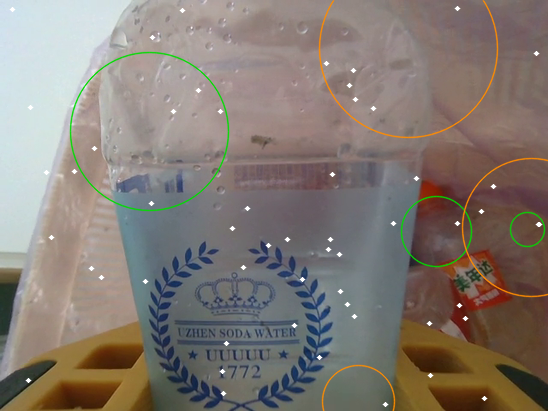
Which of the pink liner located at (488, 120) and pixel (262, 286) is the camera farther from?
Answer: As for the pink liner located at (488, 120) and pixel (262, 286), the farther away is the pink liner located at (488, 120).
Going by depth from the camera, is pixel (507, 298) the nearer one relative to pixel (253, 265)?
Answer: no
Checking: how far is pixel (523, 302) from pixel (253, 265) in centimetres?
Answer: The straight-line distance between pixel (523, 302) and pixel (253, 265) is 32.2 centimeters.
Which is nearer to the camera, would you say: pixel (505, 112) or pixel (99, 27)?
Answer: Out of pixel (505, 112) and pixel (99, 27), closest to the camera is pixel (505, 112).
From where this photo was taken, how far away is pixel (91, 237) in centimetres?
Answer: The distance between the lens and pixel (91, 237) is 17.9 centimeters.
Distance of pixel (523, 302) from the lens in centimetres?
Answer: In camera coordinates, pixel (523, 302) has a depth of 28.2 centimeters.
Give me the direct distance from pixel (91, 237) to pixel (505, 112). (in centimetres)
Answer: As the crow flies, pixel (91, 237) to pixel (505, 112) is 21.4 centimeters.
